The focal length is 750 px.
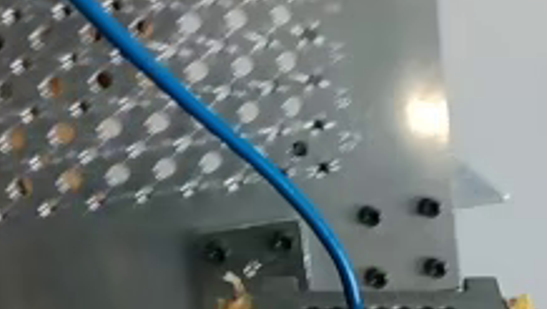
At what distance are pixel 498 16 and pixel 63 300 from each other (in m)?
0.250

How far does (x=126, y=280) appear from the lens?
1.136ft

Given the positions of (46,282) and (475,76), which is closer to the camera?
(46,282)

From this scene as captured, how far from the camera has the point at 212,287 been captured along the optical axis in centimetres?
34.6

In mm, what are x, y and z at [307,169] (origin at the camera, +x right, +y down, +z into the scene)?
(15, 7, 349)

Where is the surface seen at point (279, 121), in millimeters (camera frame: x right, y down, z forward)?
(3, -15, 346)

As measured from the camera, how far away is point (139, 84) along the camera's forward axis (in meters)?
0.340

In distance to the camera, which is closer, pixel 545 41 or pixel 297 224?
pixel 297 224

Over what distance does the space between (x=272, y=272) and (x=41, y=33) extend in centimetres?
14.1

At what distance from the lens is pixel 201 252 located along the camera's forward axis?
34.5 centimetres

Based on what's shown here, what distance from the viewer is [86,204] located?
34.2 cm

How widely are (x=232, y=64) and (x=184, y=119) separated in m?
0.032

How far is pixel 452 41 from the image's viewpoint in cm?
38.2

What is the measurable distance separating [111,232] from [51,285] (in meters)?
0.035

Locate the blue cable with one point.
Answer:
(184, 104)

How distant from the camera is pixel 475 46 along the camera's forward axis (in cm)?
38.3

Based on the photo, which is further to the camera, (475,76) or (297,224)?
(475,76)

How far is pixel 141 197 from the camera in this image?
0.344 meters
